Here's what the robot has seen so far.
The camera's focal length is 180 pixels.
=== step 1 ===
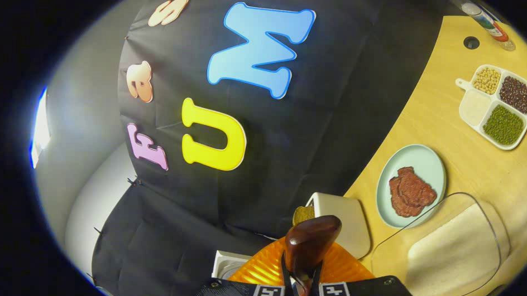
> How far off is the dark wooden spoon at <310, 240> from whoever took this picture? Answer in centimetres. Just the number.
7.2
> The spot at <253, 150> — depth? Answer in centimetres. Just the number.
64.3
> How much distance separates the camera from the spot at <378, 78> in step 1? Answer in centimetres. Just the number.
38.8
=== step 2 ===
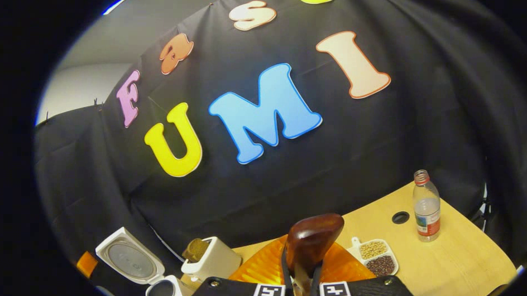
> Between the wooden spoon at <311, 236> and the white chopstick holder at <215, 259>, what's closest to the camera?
wooden spoon
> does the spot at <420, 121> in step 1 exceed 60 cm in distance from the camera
no
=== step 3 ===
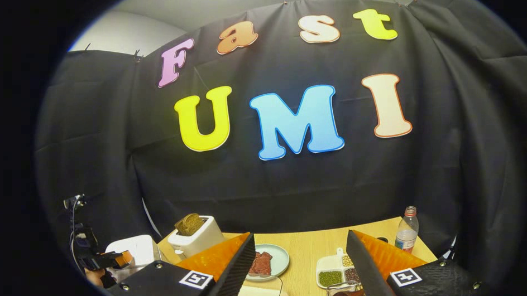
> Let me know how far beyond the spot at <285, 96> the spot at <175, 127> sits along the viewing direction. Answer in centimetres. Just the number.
11.9
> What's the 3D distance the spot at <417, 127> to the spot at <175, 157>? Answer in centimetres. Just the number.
109.7
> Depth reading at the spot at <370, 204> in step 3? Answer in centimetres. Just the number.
59.5
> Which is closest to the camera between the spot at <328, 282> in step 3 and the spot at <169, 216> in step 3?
spot at <328, 282> in step 3
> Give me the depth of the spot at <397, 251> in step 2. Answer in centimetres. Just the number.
26.5
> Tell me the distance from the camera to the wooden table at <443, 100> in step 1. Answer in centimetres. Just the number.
23.1
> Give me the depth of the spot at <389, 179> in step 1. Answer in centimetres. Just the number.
36.0
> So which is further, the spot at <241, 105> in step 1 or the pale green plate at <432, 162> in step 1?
spot at <241, 105> in step 1
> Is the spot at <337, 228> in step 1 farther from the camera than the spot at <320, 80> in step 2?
no
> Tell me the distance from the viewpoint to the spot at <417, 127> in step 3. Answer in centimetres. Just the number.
52.5
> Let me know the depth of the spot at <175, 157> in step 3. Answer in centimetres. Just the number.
81.4
